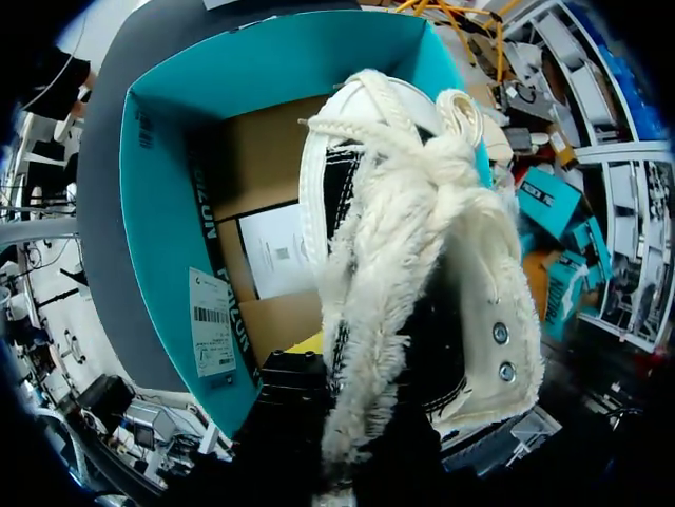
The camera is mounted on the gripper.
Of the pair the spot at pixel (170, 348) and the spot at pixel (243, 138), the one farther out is the spot at pixel (243, 138).
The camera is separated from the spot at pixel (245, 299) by 28.2 cm.
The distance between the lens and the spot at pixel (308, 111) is 25.3 cm.
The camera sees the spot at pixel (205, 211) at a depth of 23.5 cm.
